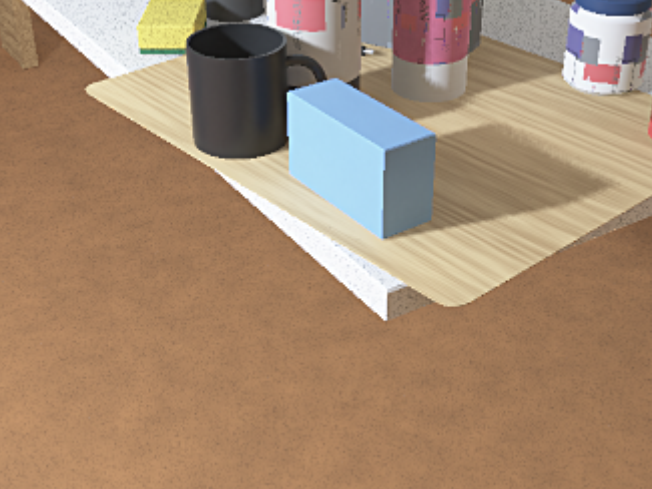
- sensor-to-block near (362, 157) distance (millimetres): 776
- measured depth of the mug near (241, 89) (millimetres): 870
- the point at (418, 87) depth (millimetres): 999
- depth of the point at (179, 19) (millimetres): 1115
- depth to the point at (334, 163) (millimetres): 813
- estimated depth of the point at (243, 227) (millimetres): 2032
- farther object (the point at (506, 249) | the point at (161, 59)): point at (161, 59)
